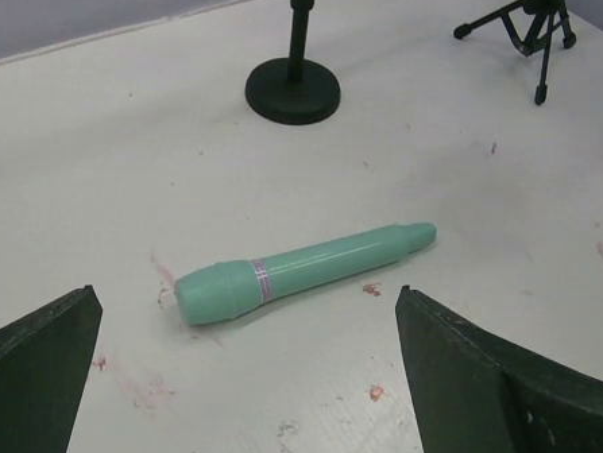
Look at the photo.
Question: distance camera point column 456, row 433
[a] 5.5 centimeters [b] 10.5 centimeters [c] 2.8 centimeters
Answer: b

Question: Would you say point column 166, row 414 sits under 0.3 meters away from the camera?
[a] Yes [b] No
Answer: b

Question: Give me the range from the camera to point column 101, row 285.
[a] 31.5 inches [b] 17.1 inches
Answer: b

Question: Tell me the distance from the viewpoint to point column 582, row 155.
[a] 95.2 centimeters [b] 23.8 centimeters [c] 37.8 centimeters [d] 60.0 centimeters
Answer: d

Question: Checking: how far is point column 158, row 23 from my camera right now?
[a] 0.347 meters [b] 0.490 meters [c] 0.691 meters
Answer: c

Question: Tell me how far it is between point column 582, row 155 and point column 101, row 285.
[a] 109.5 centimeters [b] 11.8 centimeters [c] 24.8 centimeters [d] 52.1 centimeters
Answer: d

